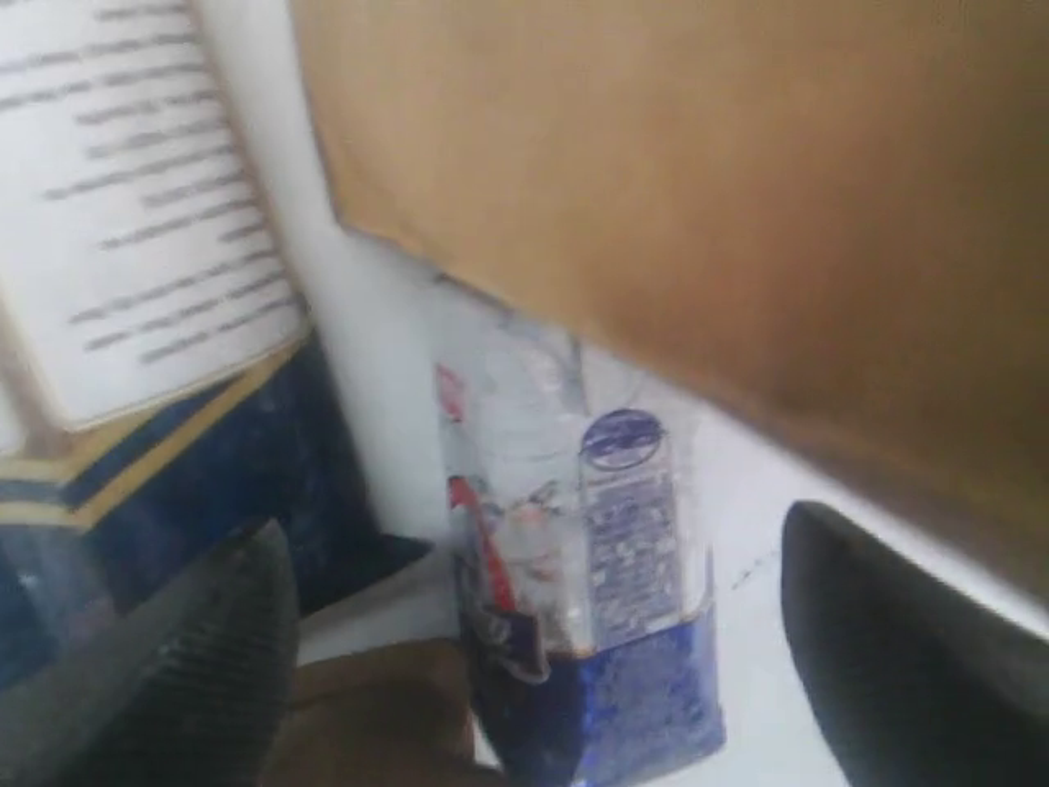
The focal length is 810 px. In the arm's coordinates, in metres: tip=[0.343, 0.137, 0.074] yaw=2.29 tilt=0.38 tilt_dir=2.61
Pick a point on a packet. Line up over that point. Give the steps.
Packet: pixel (584, 573)
Spot straight below the gripper: (465, 499)
Error right in the picture ≈ 0.018 m
Error up in the picture ≈ -0.010 m
Picture right, in the arm's axes = (cos(yaw), sin(yaw)) = (cos(2.29), sin(2.29)) = (-0.659, 0.752)
Picture up, in the arm's axes = (-sin(yaw), cos(yaw)) = (-0.752, -0.659)
Move = error right × picture right + error up × picture up = 0.018 × (-0.659, 0.752) + (-0.010) × (-0.752, -0.659) = (-0.004, 0.020) m
Goal = tip + move = (0.343, 0.137) + (-0.004, 0.020) = (0.339, 0.157) m
Distance to move = √((-0.004)² + 0.020²) = 0.02040 m
Lined up before moving (within 0.02 m)? 0.02040 ≥ 0.02, so no
